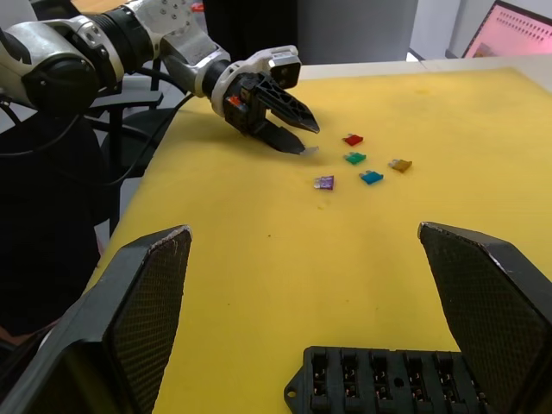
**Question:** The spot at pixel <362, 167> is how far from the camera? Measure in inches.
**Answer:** 14.7

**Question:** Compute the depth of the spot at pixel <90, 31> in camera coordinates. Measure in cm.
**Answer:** 33.4

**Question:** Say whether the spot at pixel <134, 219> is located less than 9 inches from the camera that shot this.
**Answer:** No

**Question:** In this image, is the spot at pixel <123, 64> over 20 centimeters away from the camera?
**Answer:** Yes

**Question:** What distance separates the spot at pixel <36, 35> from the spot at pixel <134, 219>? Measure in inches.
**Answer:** 7.3

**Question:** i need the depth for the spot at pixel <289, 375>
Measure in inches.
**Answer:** 8.2

